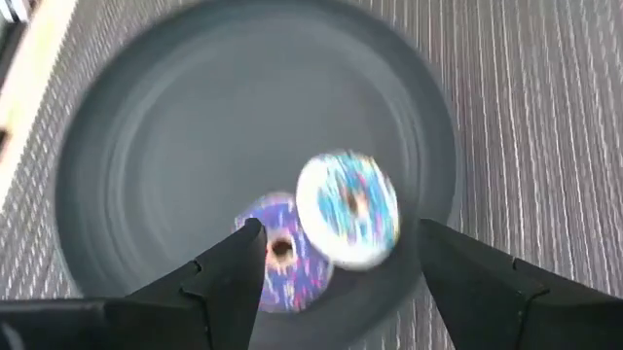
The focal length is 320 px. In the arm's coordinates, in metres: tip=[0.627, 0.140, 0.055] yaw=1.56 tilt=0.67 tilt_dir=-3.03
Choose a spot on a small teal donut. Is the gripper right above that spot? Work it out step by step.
Small teal donut: pixel (347, 203)
Spot straight below the gripper: (343, 239)
Offset right in the picture ≈ 0.001 m
Offset up in the picture ≈ 0.015 m
Picture right, in the arm's axes = (cos(yaw), sin(yaw)) = (cos(1.56), sin(1.56)) = (0.011, 1.000)
Picture up, in the arm's axes = (-sin(yaw), cos(yaw)) = (-1.000, 0.011)
Move = offset right × picture right + offset up × picture up = 0.001 × (0.011, 1.000) + 0.015 × (-1.000, 0.011) = (-0.015, 0.001) m
Goal = tip + move = (0.627, 0.140) + (-0.015, 0.001) = (0.612, 0.141) m
Distance to move = √((-0.015)² + 0.001²) = 0.015 m
Lined up (within 0.02 m)? 0.015 < 0.02, so yes
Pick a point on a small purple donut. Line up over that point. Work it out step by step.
Small purple donut: pixel (299, 270)
Spot straight below the gripper: (343, 239)
Offset right in the picture ≈ -0.020 m
Offset up in the picture ≈ -0.011 m
Picture right, in the arm's axes = (cos(yaw), sin(yaw)) = (cos(1.56), sin(1.56)) = (0.011, 1.000)
Picture up, in the arm's axes = (-sin(yaw), cos(yaw)) = (-1.000, 0.011)
Move = offset right × picture right + offset up × picture up = -0.020 × (0.011, 1.000) + (-0.011) × (-1.000, 0.011) = (0.011, -0.020) m
Goal = tip + move = (0.627, 0.140) + (0.011, -0.020) = (0.638, 0.120) m
Distance to move = √(0.011² + (-0.020)²) = 0.023 m
Lined up already (within 0.02 m)? 0.023 ≥ 0.02, so no
